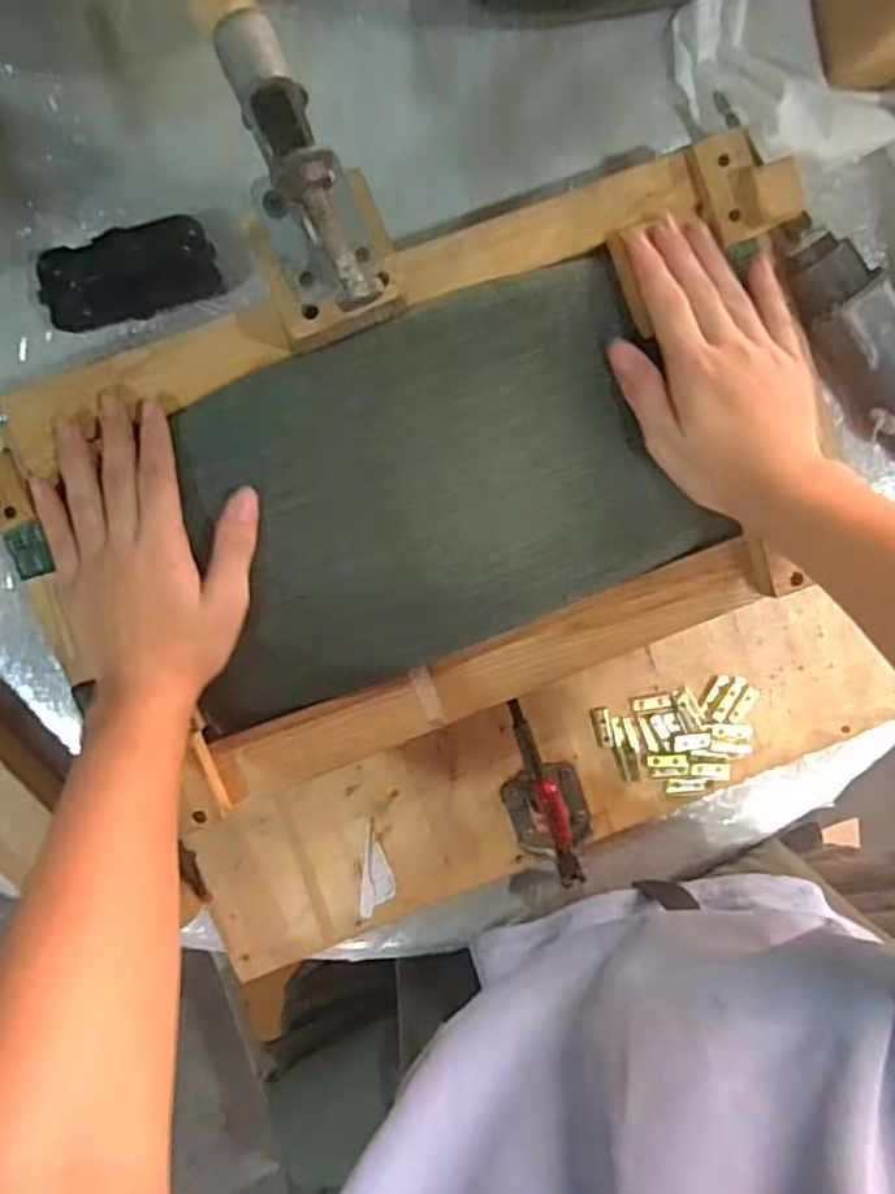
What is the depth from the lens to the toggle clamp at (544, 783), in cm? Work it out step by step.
Opposite edges: (515, 698), (569, 887)
Real size across the view ≈ 13.3 cm
Apparent size = sqrt((569 - 515)^2 + (887 - 698)^2) = 197 px
Focal length ≈ 770 px
Depth = focal length * real size / apparent size = 770 * 13.3 / 197 = 52.0 cm
